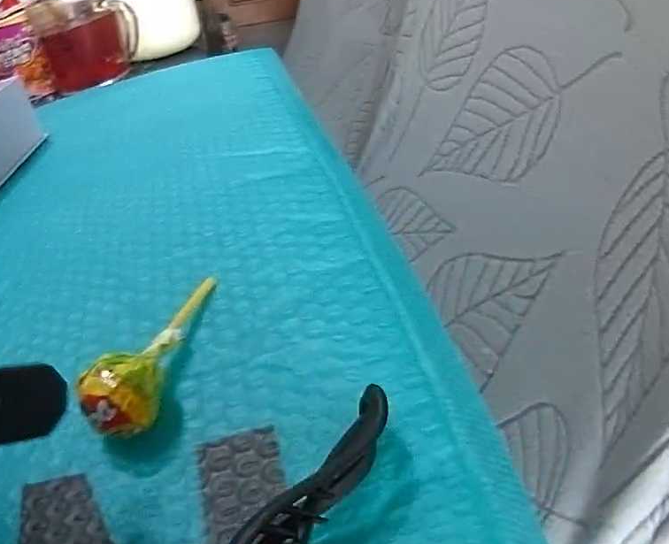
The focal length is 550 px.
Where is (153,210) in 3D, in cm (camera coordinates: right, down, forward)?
(-8.6, -3.2, 25.6)

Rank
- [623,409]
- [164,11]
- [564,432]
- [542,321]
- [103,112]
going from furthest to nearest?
[164,11], [103,112], [542,321], [564,432], [623,409]

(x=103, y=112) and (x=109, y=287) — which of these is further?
(x=103, y=112)

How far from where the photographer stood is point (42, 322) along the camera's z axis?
0.668 ft

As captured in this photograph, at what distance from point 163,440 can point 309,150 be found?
170 millimetres

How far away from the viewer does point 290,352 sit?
17.5 centimetres

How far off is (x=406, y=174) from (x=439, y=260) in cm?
8.7

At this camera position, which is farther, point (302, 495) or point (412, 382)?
point (412, 382)

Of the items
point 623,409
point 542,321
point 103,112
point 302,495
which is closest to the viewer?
point 302,495

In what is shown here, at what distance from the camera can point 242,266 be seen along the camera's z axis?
21.2cm

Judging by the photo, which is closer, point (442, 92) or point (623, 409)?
point (623, 409)

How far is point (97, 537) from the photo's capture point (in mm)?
129

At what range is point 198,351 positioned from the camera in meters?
0.18

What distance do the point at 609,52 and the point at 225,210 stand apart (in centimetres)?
23.5

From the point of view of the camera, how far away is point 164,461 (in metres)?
0.15

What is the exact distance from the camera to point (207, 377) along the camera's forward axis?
6.75 inches

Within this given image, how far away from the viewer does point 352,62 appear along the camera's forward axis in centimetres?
67.9

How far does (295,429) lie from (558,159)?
0.24 m

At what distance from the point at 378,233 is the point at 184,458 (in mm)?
113

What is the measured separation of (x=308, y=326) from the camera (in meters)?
0.18

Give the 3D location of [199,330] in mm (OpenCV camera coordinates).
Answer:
(-48, 20, 189)

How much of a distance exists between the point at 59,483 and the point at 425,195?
32.9cm

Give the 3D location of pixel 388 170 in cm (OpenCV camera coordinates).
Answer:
(4.6, -8.7, 45.5)
